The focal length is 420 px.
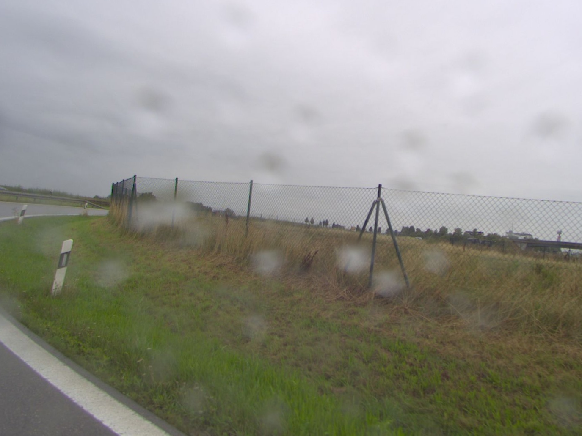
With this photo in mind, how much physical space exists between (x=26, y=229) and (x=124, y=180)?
13.8 feet

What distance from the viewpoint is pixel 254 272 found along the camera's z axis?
331 inches

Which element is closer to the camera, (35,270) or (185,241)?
(35,270)

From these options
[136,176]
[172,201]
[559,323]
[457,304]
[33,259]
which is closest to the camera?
[559,323]

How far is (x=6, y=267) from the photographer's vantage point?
870 centimetres

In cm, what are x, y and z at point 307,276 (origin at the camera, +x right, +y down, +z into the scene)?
(30, 102, 758)

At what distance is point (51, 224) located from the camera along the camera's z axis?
21.6 meters

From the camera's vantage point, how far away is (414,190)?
6.37m

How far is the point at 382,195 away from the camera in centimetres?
660

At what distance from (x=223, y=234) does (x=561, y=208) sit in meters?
6.93

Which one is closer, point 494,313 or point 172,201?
point 494,313

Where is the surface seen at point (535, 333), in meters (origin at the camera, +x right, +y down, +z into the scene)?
(3.24, 1.47, 5.16)

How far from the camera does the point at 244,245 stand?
912 centimetres

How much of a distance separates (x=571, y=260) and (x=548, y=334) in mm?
36811

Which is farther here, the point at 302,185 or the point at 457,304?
the point at 302,185

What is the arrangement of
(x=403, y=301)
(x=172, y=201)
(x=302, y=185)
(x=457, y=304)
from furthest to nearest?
1. (x=172, y=201)
2. (x=302, y=185)
3. (x=403, y=301)
4. (x=457, y=304)

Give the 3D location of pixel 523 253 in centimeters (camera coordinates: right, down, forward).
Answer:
(2416, 348, 4095)

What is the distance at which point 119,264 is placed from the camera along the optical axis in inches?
406

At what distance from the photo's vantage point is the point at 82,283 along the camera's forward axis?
8.59 meters

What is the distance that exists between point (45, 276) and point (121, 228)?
21.7ft

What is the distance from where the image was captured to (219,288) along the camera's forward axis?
792 cm

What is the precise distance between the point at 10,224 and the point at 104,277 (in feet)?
33.9

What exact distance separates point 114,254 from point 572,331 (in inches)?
404
